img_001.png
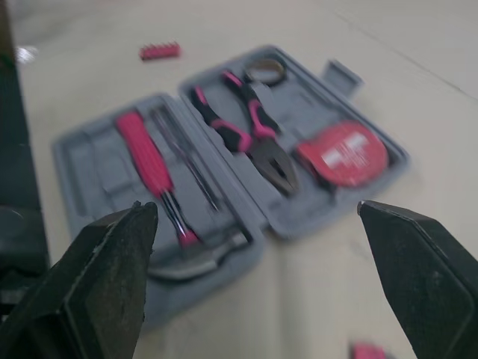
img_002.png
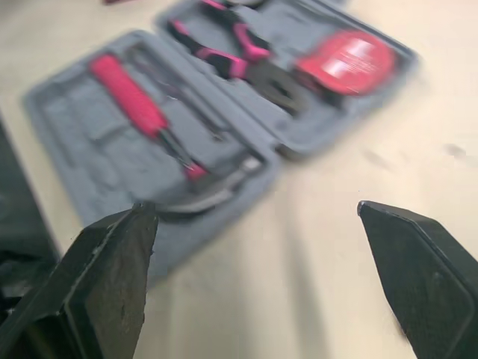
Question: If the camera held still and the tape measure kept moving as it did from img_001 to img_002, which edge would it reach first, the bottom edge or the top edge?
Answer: the top edge

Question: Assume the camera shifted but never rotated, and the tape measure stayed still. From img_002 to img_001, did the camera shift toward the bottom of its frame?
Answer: no

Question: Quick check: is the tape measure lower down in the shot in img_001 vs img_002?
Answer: yes

